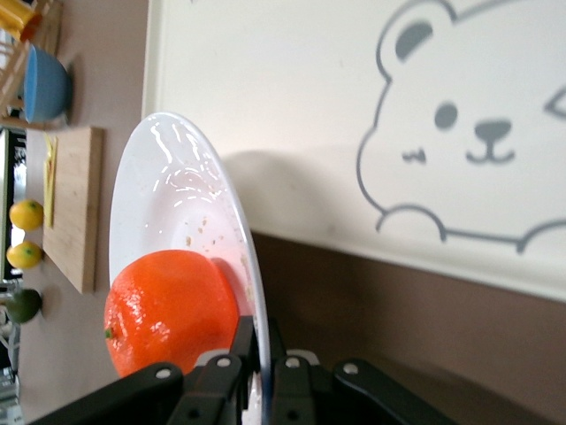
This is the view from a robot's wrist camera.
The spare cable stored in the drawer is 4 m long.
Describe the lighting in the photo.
Bright, with glare and soft shadows
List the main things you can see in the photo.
Orange fruit, white plate, bear-printed tray, cutting board, blue cup, yellow fruits, gripper
Could you check which is nearer to the camera, point 342,137 or point 490,379?
Point 490,379
Depth of point 173,59 from the viewer?
315 millimetres
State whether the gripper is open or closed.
The gripper appears closed on the rim of the plate.
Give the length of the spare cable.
4 m
Is point 156,21 out past 600 millimetres from the camera?
No
Estimate the extra distance from the camera to the tray seen at 309,106 compared with the orange seen at 168,318.
25 millimetres
